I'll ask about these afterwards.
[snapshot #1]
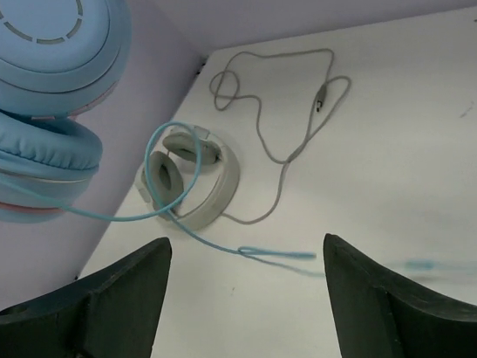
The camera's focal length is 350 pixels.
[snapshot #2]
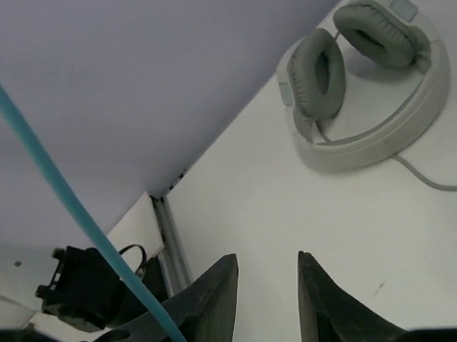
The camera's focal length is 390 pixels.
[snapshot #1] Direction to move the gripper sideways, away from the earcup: right.
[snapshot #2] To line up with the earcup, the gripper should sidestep right.
